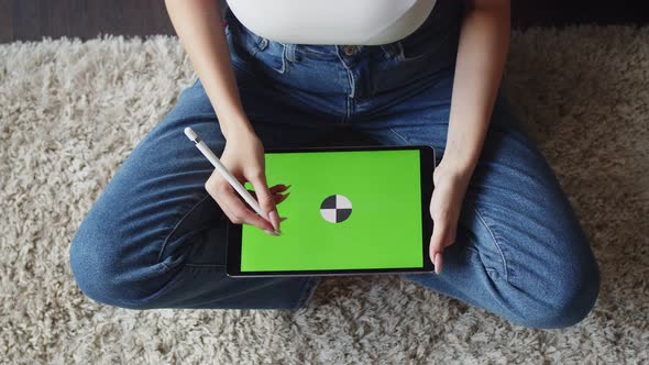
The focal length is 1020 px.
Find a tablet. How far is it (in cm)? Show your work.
Location: (342, 213)
Opposite edges: (228, 244), (430, 189)
Span in pixels = sqrt((430 - 228)**2 + (244 - 189)**2) = 209 px
Physical span ~ 25.6 cm
Distance = focal length * physical span / span in pixels = 1020 * 25.6 / 209 = 124.9 cm
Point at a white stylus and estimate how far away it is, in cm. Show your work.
Location: (222, 169)
Opposite edges: (186, 128), (265, 217)
Span in pixels = sqrt((265 - 186)**2 + (217 - 128)**2) = 119 px
Physical span ~ 13.6 cm
Distance = focal length * physical span / span in pixels = 1020 * 13.6 / 119 = 116.6 cm
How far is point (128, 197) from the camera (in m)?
1.24
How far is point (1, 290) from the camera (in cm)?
148.9
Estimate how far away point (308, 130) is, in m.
1.33
